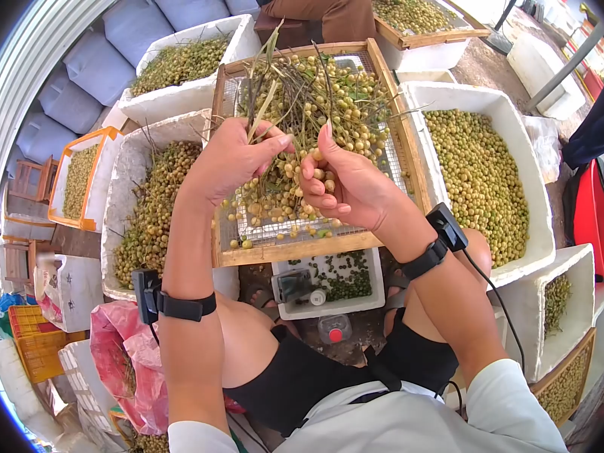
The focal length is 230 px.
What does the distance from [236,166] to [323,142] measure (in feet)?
0.321

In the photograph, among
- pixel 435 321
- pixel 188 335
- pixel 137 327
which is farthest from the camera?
pixel 137 327

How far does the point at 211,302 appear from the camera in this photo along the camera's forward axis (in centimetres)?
24.5

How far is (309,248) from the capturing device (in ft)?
1.429

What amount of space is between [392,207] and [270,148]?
0.152 meters

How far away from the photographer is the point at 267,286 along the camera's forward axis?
2.461 feet

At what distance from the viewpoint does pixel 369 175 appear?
0.240 metres

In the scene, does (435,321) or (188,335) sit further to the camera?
(435,321)

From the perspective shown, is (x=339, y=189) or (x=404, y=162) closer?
(x=339, y=189)

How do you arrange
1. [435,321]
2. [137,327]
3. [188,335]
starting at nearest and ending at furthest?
[188,335] → [435,321] → [137,327]

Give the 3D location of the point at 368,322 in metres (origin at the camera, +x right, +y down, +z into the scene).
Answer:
(0.220, 0.323, 0.708)

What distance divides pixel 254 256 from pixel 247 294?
14.09 inches

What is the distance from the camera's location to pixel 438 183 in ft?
1.514

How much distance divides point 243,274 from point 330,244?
46.2 centimetres

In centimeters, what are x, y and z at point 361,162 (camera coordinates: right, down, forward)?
(6.5, -7.0, 24.2)

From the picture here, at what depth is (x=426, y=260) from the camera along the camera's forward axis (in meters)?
0.243

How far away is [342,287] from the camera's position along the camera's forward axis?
712 millimetres

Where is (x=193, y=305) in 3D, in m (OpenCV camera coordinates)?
(-0.113, 0.082, 0.213)

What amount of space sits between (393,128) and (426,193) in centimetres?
17.8

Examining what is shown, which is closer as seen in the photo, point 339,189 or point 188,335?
point 188,335

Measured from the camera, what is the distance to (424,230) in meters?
0.251

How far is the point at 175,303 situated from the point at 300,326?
594 mm

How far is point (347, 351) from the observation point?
2.287 feet
